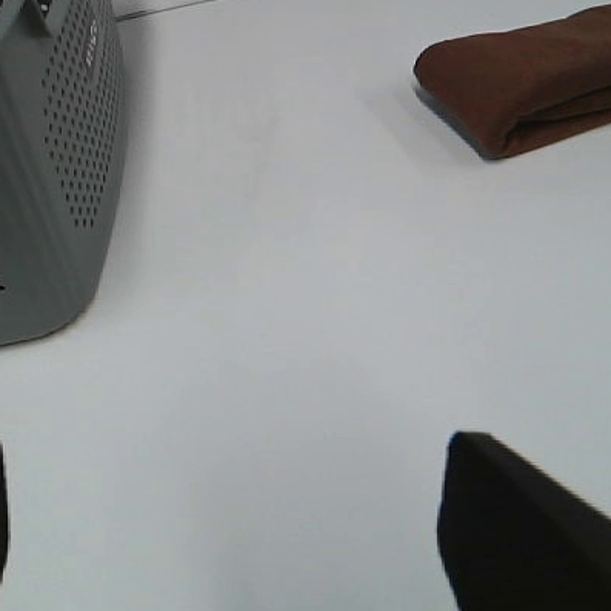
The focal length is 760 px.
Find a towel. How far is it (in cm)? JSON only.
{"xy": [524, 90], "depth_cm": 48.6}
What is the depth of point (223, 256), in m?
0.492
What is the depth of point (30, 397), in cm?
43.9
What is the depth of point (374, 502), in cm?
37.2
